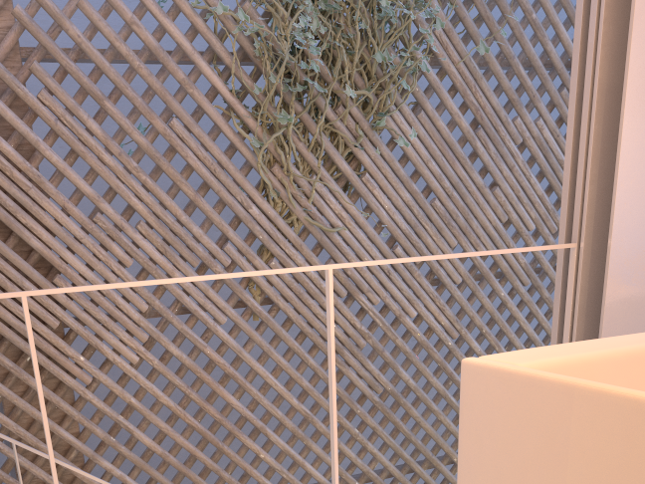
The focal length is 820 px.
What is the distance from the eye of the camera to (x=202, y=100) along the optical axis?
3.05 meters

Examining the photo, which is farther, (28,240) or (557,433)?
(28,240)

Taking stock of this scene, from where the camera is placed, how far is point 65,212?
286 cm

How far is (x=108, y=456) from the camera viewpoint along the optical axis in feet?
14.1

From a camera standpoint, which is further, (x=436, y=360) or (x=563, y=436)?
(x=436, y=360)

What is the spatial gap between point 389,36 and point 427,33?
0.20 m

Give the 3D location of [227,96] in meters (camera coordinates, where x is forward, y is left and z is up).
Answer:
(3.10, 0.32, 0.44)

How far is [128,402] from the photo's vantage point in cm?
288

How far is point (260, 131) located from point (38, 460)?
1.35m

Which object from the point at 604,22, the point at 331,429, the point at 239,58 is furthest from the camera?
the point at 239,58

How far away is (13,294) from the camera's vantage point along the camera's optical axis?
1417 millimetres

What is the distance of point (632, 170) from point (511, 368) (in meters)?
0.71

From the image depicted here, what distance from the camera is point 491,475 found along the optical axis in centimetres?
128

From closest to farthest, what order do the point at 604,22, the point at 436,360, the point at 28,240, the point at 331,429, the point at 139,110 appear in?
the point at 331,429 < the point at 604,22 < the point at 28,240 < the point at 139,110 < the point at 436,360

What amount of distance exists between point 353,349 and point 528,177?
1033mm

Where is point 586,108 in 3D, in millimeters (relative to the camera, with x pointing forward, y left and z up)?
(1889, -516, 232)

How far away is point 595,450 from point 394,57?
7.60 ft

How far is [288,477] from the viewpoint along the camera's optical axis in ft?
10.5

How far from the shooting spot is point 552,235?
13.0 ft

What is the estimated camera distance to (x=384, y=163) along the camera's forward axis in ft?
11.2

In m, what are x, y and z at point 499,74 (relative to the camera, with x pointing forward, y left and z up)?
(3.69, -0.66, 0.57)

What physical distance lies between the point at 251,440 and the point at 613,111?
176 cm

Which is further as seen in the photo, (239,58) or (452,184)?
(452,184)
